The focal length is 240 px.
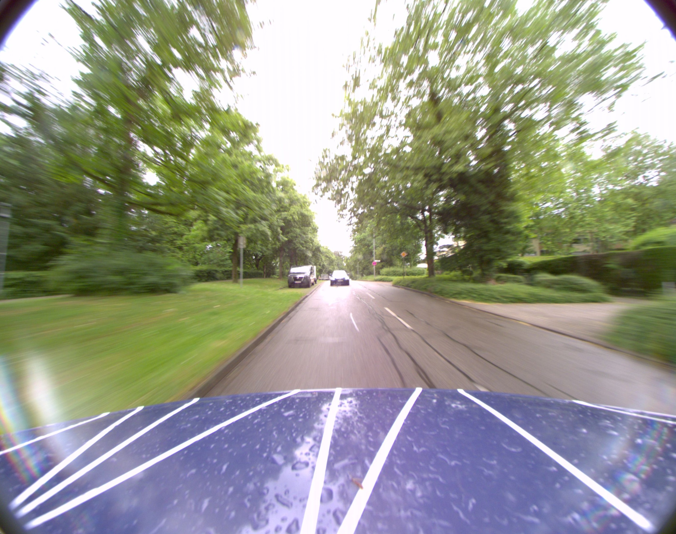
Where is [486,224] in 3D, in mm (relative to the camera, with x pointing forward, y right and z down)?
(12609, 7817, -2376)

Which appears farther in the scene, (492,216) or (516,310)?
(492,216)

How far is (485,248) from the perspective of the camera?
41.5ft

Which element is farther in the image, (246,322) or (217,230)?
(217,230)

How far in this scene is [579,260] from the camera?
13.3 metres

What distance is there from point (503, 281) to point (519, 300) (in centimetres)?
623

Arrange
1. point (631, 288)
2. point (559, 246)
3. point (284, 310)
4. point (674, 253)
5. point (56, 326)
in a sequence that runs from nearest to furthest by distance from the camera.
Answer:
1. point (56, 326)
2. point (284, 310)
3. point (674, 253)
4. point (631, 288)
5. point (559, 246)

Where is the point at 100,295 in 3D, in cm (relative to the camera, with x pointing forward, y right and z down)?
(672, -678, 72)

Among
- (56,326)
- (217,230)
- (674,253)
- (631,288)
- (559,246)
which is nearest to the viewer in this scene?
(56,326)

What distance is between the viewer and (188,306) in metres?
7.17

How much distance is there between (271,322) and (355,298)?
682 cm

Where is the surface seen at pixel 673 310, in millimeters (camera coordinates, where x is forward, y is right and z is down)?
(4451, 6270, 756)

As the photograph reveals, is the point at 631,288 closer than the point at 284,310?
No

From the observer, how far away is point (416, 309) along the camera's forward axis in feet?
30.9

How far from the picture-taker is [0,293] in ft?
33.4

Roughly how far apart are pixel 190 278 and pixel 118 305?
231 cm

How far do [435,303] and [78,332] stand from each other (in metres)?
11.7

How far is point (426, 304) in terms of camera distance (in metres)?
10.9

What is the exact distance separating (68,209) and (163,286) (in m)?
11.3

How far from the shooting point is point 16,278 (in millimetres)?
10519

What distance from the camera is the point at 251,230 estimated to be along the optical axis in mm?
15200

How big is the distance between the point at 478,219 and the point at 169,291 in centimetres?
1472

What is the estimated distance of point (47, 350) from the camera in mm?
3714
